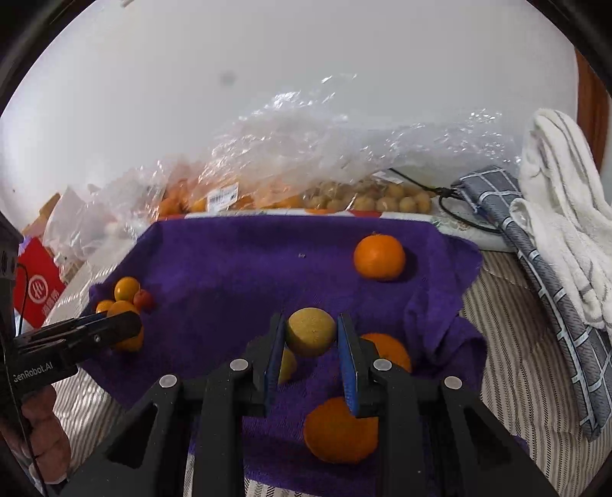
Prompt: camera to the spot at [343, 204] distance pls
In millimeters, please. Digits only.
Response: 267

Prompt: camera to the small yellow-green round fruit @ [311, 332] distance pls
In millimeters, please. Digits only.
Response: 108

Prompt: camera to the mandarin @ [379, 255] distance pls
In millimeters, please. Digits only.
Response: 172

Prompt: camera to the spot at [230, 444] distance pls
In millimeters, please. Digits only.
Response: 44

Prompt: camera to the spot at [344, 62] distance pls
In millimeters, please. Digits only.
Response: 232

